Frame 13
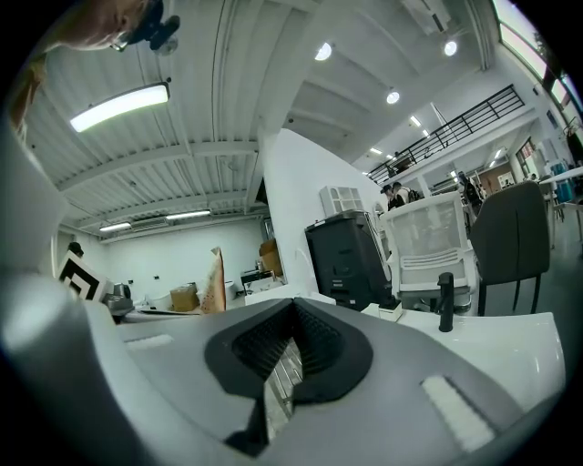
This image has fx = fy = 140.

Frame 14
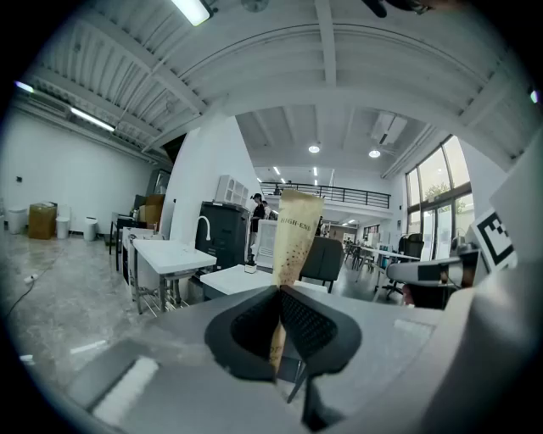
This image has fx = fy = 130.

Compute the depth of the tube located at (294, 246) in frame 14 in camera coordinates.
0.11 meters
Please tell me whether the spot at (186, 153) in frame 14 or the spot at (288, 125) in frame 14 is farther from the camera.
The spot at (288, 125) in frame 14
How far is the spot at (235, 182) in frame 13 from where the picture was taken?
2.94 meters
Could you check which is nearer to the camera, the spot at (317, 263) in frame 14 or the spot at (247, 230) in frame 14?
The spot at (317, 263) in frame 14
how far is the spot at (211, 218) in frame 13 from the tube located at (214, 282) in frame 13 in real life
4.81 meters
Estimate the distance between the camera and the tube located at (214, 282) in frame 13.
0.16 meters
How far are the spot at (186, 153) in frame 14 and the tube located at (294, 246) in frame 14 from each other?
2.74 meters
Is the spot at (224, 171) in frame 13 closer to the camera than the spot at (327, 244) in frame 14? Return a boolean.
False
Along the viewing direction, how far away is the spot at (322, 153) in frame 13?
3.08 meters
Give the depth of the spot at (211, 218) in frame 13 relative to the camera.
4.15 meters
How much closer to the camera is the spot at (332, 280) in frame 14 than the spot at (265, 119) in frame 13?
0.37 meters
